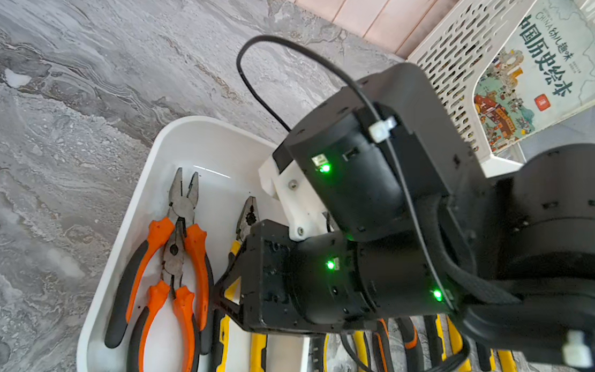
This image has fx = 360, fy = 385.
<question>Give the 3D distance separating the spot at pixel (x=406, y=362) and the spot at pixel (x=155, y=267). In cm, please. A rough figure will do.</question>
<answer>29</answer>
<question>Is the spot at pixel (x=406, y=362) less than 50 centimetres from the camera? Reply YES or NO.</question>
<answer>YES</answer>
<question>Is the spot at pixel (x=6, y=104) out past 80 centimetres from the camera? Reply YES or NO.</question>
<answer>NO</answer>
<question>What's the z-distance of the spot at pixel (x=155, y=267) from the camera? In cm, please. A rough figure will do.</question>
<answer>32</answer>
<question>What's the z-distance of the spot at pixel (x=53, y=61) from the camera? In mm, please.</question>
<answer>366</answer>
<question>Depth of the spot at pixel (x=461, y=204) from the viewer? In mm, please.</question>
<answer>147</answer>
